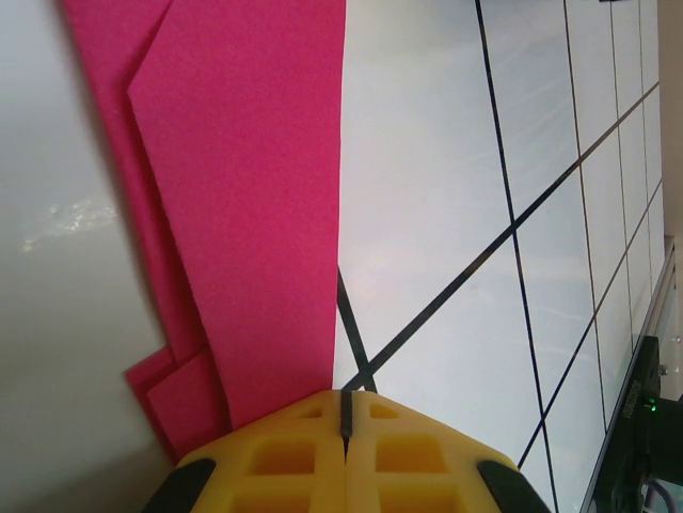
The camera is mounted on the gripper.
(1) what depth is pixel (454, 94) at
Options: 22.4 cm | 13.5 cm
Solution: 13.5 cm
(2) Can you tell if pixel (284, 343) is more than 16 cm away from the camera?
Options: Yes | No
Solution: No
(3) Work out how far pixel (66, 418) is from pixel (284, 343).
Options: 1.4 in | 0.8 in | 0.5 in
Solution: 1.4 in
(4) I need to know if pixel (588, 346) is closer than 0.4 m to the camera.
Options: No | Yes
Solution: Yes
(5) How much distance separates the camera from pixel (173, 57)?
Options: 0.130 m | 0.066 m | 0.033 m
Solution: 0.066 m
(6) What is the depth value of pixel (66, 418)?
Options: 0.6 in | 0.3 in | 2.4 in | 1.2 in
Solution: 2.4 in
